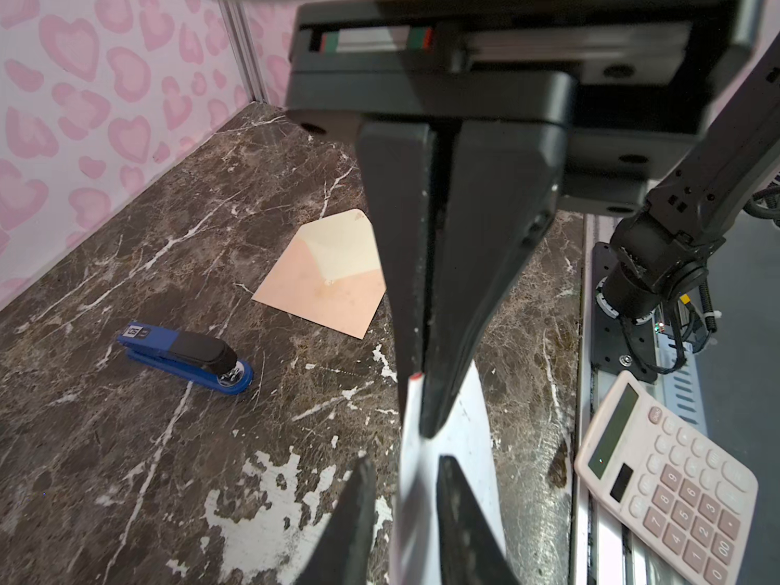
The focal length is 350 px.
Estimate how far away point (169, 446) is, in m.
0.355
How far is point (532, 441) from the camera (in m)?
0.365
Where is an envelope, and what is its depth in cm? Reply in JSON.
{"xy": [322, 282], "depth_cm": 47.7}
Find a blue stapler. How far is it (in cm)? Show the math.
Pixel: (194, 356)
Edges: (123, 331), (253, 377)
Size in pixels = √((253 − 123)² + (377 − 331)²) = 138 px
Real size ≈ 15.0 cm
Depth = focal length × real size / size in pixels = 350 × 15.0 / 138 = 38.0 cm
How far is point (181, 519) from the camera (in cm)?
31.9
